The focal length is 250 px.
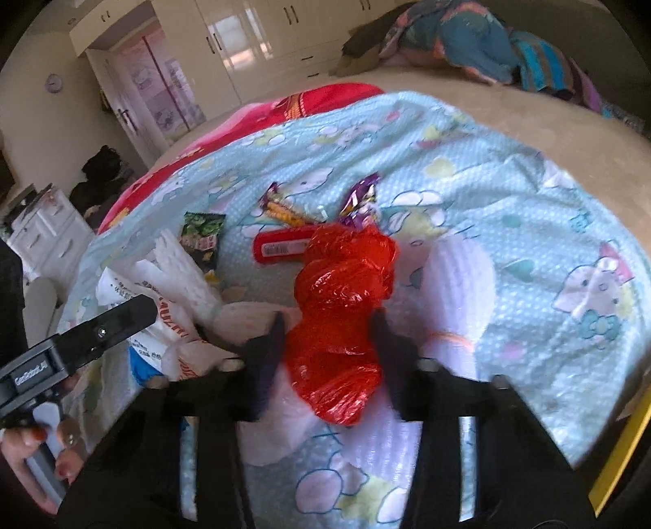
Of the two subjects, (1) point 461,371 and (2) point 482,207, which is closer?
(1) point 461,371

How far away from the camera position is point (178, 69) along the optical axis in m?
2.10

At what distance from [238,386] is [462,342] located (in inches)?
4.00

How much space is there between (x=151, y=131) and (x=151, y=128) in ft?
0.16

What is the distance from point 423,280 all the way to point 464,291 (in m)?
0.03

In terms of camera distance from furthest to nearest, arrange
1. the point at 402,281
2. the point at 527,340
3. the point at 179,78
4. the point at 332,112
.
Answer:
the point at 179,78 > the point at 332,112 > the point at 402,281 > the point at 527,340

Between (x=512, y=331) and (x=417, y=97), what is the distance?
0.45m

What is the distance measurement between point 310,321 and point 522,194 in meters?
0.23

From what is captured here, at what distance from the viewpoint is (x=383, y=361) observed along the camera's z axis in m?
0.09

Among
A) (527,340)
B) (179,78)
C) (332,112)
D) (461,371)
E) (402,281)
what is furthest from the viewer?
(179,78)

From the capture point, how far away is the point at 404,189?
0.768ft

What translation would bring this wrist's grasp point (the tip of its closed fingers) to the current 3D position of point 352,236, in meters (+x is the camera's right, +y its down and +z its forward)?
(0.016, -0.050, 0.024)

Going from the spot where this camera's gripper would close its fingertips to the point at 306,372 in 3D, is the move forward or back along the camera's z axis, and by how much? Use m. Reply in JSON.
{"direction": "back", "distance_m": 0.027}

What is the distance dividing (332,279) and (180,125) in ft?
12.22

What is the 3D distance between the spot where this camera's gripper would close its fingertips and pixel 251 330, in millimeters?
44

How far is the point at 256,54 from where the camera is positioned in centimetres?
177.2

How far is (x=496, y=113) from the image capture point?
400 millimetres

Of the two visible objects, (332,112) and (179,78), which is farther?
(179,78)

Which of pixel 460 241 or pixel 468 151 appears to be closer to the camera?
pixel 460 241

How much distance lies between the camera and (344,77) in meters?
1.10

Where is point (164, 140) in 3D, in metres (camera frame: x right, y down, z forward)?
(-2.213, -1.630, 2.642)

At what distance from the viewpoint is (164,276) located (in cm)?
13.8

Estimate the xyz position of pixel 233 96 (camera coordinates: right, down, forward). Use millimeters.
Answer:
(-928, -1641, 2022)

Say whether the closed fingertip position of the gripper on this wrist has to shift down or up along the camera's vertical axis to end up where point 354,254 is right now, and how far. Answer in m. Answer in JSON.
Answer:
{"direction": "up", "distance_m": 0.039}

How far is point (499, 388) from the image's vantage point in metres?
0.06

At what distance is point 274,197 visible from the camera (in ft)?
0.81

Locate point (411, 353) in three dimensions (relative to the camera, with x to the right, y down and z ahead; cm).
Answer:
(3.2, 3.6, 8.7)
